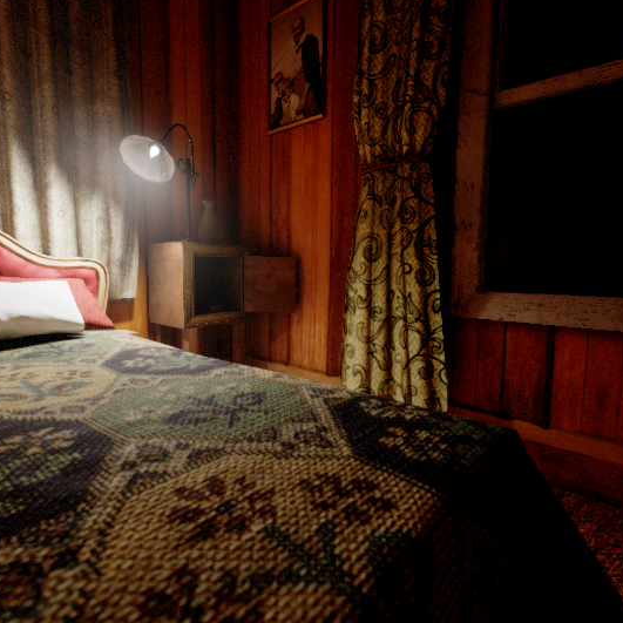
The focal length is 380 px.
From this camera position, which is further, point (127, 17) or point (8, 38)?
point (127, 17)

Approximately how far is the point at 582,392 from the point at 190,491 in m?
1.39

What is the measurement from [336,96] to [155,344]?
148 cm

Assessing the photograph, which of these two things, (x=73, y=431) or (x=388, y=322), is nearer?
(x=73, y=431)

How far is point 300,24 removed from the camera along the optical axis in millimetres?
1976

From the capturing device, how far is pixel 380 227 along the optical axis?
1605 mm

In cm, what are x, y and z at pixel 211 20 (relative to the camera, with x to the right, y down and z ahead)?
(-61, -179, 229)

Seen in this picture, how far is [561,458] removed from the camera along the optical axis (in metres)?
1.36

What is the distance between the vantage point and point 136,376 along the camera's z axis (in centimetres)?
96

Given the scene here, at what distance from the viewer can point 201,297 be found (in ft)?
7.56

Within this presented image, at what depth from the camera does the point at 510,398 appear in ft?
4.77

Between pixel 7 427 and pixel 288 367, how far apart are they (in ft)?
5.50

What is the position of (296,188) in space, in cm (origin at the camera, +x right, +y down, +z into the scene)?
(-8, -69, 210)

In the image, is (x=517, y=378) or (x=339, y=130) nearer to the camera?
(x=517, y=378)

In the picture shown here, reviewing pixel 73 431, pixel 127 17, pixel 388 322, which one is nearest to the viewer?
pixel 73 431

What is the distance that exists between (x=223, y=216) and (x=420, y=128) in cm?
144

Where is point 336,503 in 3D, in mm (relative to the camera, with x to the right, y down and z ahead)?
(28, 216, 426)

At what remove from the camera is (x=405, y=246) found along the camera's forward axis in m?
1.50

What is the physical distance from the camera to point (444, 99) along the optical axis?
140 centimetres

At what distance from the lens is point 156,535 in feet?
1.21

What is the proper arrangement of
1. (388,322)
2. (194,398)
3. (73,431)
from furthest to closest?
(388,322), (194,398), (73,431)

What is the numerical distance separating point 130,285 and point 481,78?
185 centimetres

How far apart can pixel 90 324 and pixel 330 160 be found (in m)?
1.35
